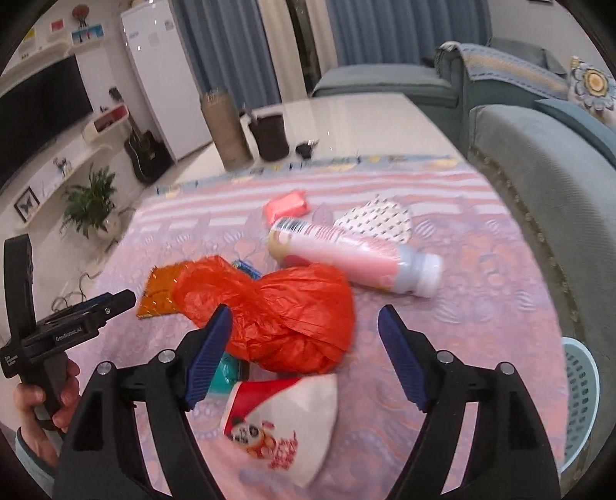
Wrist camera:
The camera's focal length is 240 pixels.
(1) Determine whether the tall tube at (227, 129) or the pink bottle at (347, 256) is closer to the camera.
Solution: pink bottle
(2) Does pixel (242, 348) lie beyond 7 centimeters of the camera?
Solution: Yes.
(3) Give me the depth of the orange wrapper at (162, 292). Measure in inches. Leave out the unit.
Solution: 10.6
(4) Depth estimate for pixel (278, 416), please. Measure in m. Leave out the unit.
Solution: 0.130
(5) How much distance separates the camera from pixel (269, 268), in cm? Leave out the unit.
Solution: 27.2
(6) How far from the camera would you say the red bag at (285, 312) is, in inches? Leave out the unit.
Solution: 6.6
